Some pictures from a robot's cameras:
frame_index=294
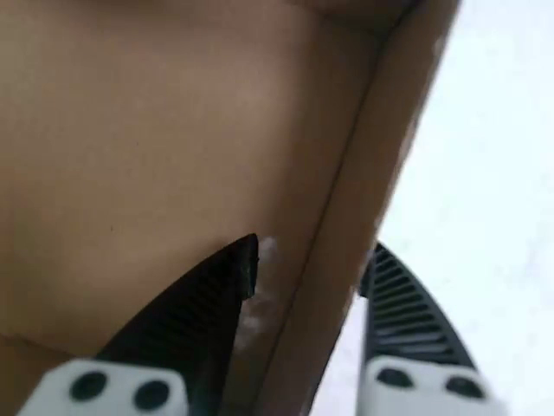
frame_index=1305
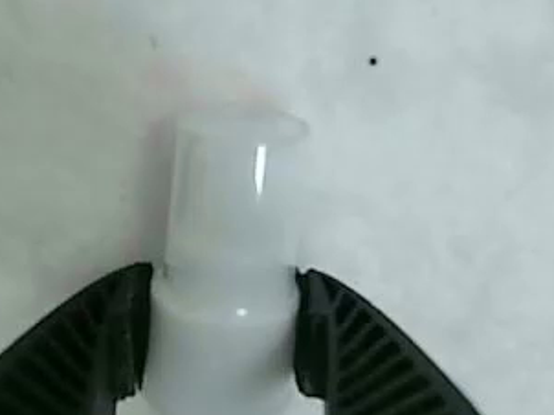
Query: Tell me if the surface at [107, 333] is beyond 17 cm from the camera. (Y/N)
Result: N
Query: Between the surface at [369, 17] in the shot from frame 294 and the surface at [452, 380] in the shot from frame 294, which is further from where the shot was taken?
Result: My answer is the surface at [369, 17] in the shot from frame 294.
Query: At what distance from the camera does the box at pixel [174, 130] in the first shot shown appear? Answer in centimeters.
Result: 15.6 cm or so.
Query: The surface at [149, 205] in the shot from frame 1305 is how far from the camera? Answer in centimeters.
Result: Close to 14.2 cm.
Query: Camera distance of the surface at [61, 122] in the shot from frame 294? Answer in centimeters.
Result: The camera is 15.4 cm from the surface at [61, 122] in the shot from frame 294.
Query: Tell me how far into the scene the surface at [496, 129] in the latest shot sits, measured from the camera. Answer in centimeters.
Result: Around 14.0 cm.
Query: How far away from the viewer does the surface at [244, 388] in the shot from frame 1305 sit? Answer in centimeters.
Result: Approximately 13.3 cm.
